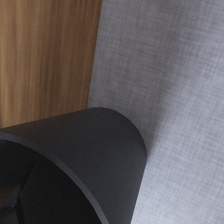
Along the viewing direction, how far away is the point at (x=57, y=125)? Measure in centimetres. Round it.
11 cm.

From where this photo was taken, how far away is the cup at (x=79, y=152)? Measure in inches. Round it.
4 in.

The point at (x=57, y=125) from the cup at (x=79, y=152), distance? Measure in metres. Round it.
0.02 m.

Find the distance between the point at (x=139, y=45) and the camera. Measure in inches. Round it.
6 in.

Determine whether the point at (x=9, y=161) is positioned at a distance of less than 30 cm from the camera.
Yep.

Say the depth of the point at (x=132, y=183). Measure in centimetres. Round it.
12 cm.

